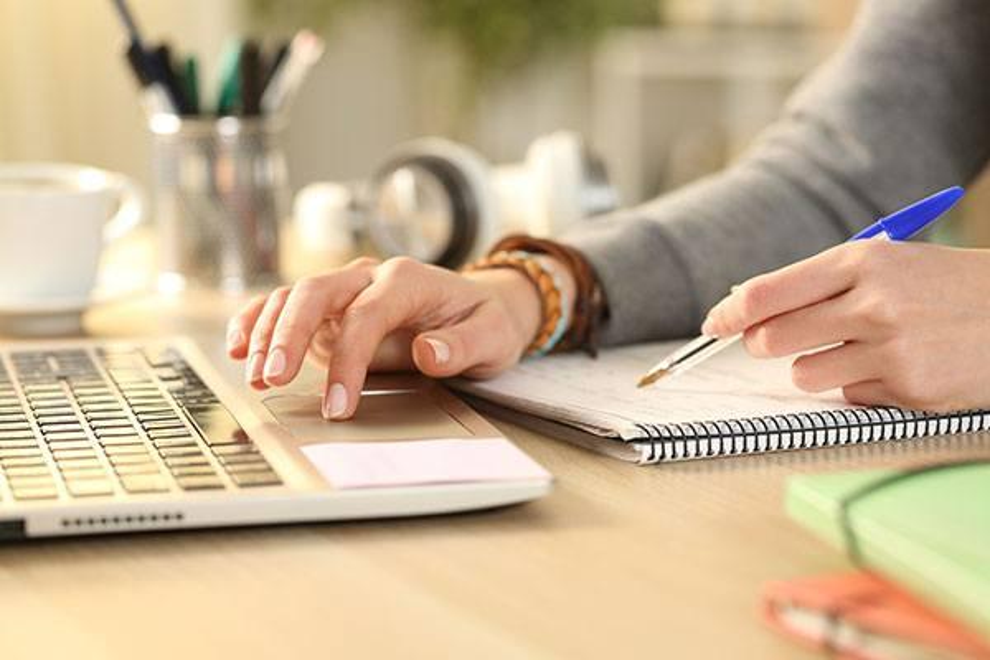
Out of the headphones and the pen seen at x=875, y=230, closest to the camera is the pen.
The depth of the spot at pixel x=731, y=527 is 82 cm.
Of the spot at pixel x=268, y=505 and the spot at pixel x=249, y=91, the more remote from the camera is the spot at pixel x=249, y=91.
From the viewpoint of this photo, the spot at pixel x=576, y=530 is 82 cm away.
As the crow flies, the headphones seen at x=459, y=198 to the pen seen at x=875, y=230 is 43 cm.
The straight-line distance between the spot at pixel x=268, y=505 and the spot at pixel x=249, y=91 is 55 cm.
